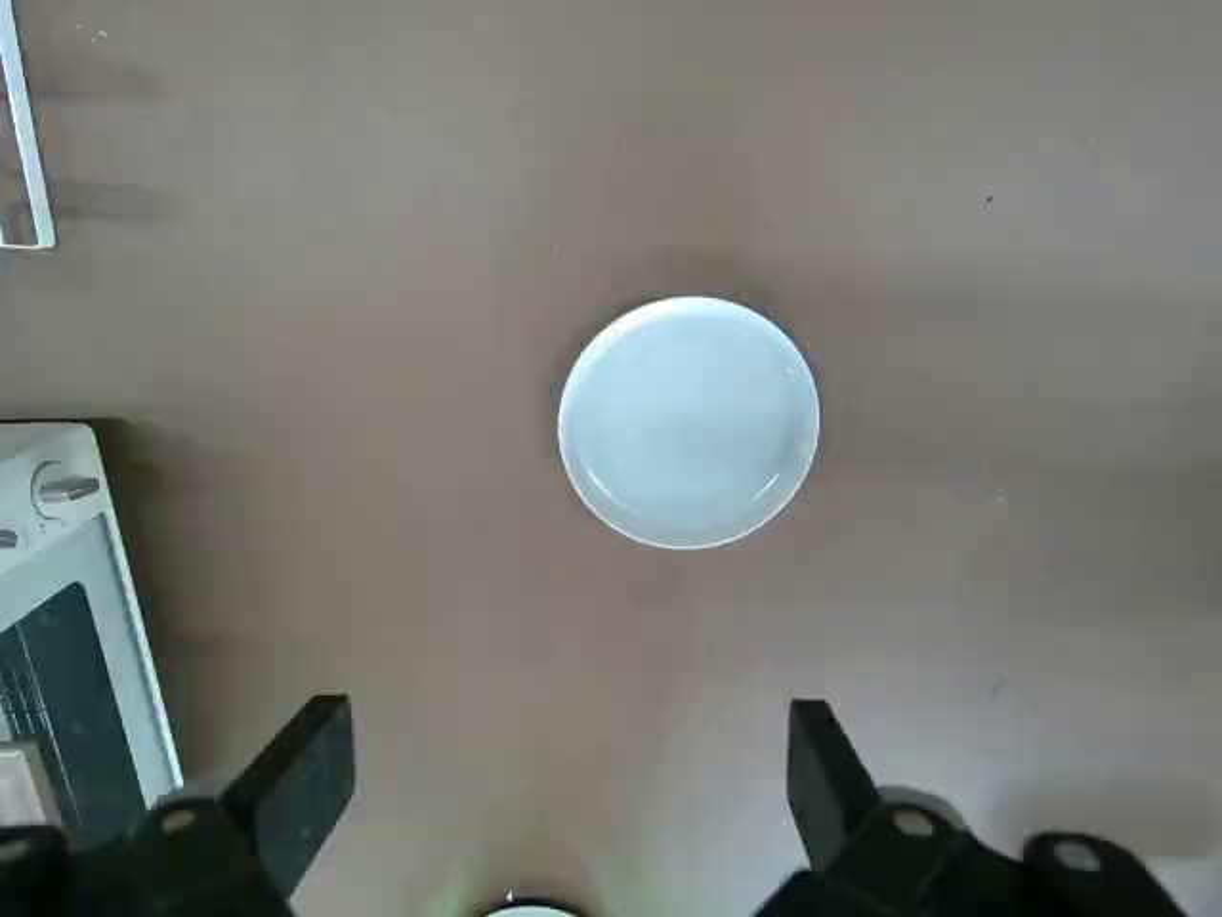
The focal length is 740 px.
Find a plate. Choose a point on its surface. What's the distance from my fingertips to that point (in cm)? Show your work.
Where the fingertips would meet: at (575, 709), depth ~ 15.6 cm
Plate: at (690, 402), depth ~ 53.7 cm
Forward = object depth - fingertip depth = 53.7 - 15.6 = 38.1 cm
Right of the fingertips ~ 6.3 cm
Down from the fingertips ~ -9.9 cm
Straight-line distance = sqrt(forward**2 + right**2 + down**2) = sqrt(38.1**2 + 6.3**2 + (-9.9)**2) = 39.9 cm
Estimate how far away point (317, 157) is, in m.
0.49
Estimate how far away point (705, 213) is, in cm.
50.1
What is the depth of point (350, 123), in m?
0.48
